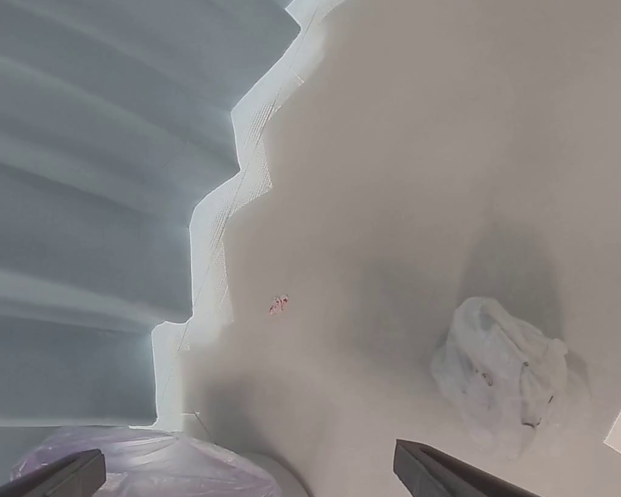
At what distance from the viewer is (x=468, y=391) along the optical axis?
182mm

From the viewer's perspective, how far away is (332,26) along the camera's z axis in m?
0.460

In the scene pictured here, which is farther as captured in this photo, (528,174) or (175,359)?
(175,359)

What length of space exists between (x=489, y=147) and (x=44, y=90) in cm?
43.9

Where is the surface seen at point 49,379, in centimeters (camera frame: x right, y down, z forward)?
(-35.6, 17.1, 31.3)

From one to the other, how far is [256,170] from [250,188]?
0.095 feet

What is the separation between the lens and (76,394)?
0.334 meters

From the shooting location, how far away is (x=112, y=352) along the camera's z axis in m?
0.407

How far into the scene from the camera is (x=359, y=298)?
30.3cm

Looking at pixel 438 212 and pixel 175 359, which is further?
pixel 175 359

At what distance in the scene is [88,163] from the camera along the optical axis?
34.3 centimetres

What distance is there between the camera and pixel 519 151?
0.247 meters

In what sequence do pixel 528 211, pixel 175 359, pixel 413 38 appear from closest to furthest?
1. pixel 528 211
2. pixel 413 38
3. pixel 175 359

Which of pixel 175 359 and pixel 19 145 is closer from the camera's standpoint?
pixel 19 145

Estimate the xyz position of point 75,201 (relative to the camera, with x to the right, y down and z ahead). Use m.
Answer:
(-0.298, -0.071, 0.338)

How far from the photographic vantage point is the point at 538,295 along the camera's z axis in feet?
0.683

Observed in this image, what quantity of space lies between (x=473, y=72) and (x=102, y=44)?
1.277 feet

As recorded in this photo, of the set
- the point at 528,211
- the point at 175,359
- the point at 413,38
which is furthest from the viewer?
the point at 175,359

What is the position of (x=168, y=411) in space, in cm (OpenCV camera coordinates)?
(-22.2, 25.8, 42.3)

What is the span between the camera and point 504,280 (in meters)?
0.227

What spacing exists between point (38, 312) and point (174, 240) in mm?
230

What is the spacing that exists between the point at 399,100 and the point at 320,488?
415 millimetres

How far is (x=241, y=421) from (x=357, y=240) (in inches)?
10.22
